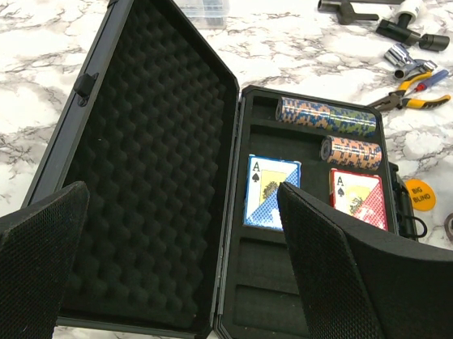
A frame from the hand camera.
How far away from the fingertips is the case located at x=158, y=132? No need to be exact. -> 20 cm
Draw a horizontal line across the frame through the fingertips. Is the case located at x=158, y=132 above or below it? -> above
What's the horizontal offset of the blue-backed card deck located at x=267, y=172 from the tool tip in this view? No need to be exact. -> 9 cm right
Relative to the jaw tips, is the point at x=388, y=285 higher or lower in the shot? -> lower
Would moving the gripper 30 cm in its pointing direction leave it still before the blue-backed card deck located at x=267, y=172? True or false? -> false
